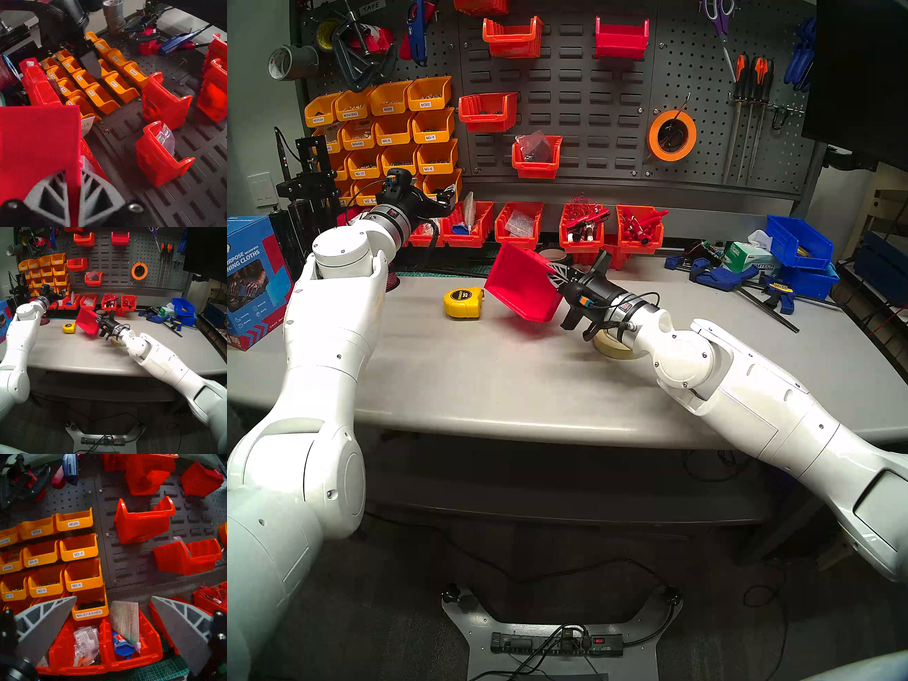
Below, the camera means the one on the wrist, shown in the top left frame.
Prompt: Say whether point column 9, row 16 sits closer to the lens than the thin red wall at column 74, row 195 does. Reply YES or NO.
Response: NO.

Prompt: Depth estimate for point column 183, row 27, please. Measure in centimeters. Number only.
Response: 97.0

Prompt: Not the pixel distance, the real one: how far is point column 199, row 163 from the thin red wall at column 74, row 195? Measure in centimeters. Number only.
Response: 45.8

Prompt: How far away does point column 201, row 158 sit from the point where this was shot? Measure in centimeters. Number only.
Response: 47.8

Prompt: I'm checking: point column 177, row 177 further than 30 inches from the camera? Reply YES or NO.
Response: NO.

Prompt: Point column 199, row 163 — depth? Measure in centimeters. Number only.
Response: 47.0

